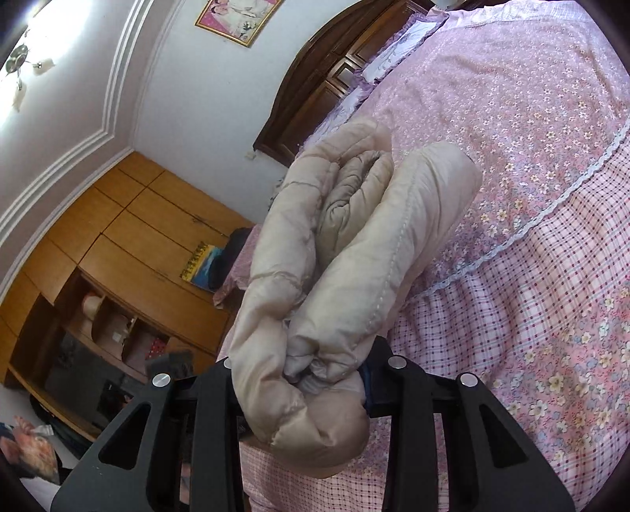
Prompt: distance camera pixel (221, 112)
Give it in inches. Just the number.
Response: 73.8

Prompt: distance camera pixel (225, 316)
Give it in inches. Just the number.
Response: 79.6

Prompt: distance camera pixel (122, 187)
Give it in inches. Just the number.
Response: 75.3

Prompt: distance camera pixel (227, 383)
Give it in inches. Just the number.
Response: 2.8

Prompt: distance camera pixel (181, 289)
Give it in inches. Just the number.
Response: 74.8

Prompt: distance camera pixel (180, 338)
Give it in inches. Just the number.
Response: 67.5

